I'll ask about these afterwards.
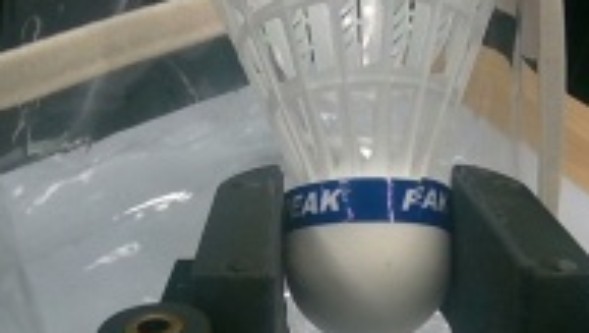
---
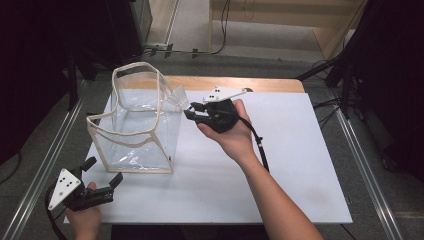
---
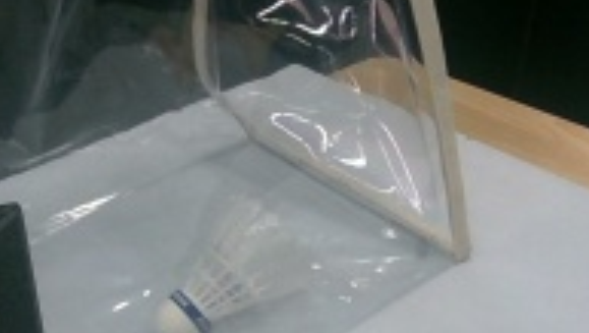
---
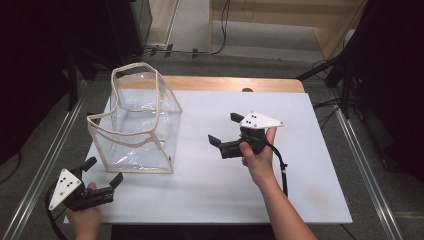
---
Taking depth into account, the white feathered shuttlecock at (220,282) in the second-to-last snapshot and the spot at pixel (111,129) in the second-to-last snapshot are 144 mm apart.
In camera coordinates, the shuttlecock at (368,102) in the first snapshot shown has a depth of 102 mm.
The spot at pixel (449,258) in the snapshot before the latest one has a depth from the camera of 366 mm.
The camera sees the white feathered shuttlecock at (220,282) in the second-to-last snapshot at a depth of 361 mm.
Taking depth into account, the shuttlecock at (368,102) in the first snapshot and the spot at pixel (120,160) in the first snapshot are 346 mm apart.
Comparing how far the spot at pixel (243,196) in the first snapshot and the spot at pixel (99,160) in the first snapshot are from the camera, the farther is the spot at pixel (99,160) in the first snapshot.
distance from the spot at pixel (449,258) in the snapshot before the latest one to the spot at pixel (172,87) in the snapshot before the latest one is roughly 217 mm
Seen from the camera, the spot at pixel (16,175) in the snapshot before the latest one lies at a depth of 426 mm.
